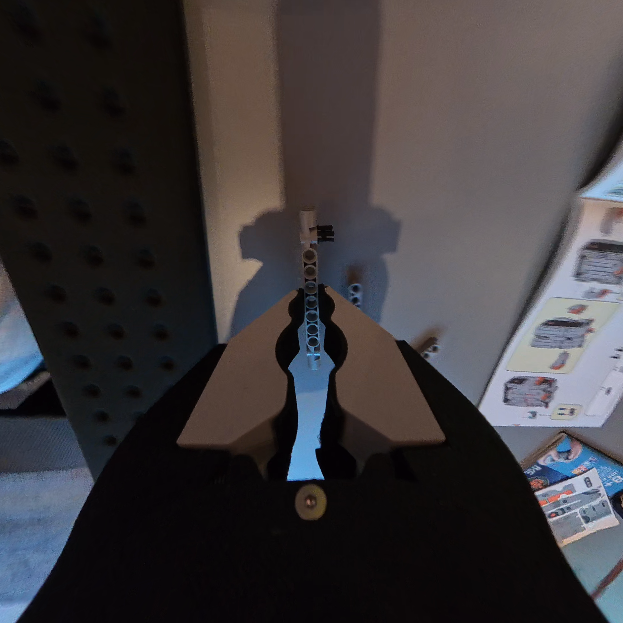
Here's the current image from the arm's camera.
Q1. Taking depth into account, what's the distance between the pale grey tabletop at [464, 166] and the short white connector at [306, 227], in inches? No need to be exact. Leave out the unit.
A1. 4

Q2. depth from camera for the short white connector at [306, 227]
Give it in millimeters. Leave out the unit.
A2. 134

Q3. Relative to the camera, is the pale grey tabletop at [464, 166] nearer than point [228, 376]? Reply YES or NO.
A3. NO

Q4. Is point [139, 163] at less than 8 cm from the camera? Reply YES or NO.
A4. NO

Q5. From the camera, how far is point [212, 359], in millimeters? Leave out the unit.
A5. 89

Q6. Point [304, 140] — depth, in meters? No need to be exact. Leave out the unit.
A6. 0.14

